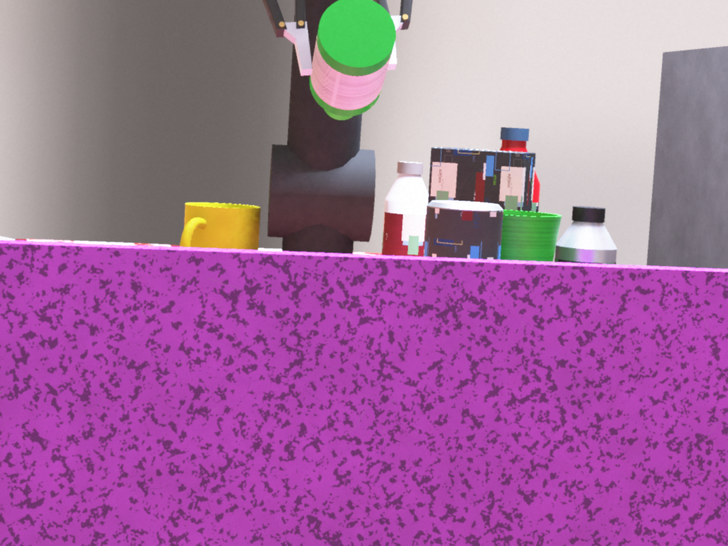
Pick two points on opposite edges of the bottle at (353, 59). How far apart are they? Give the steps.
Physical span ≈ 5.6 cm
Edge pixels: (314, 52), (387, 66)
Apparent span = sqrt((387 - 314)^2 + (66 - 52)^2) = 74 px
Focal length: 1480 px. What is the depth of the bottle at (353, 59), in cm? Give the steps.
Distance from the camera = focal length * physical span / apparent span = 1480 * 5.6 / 74 = 112.0 cm
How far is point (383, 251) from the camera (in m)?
1.706
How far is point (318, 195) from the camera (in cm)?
145.3
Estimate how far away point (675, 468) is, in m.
0.918
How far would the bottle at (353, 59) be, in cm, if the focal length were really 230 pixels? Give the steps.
Distance from the camera = focal length * physical span / apparent span = 230 * 5.6 / 74 = 17.4 cm
